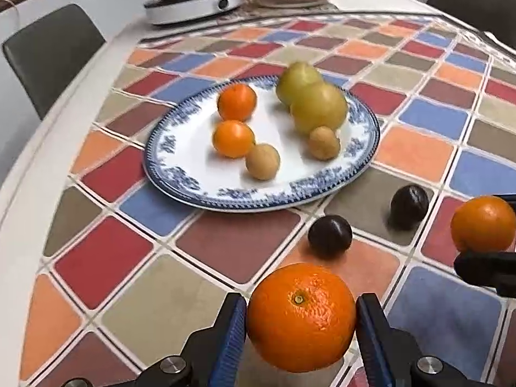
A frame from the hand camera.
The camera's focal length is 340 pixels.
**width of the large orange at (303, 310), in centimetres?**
Probably around 3.6 cm.

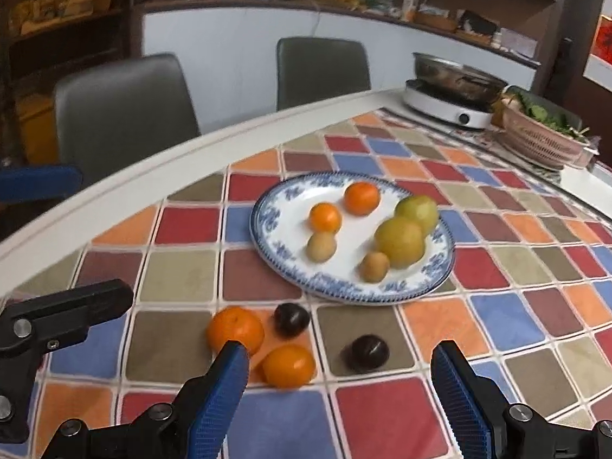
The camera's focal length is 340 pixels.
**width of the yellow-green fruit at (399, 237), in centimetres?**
Probably around 4.3 cm.

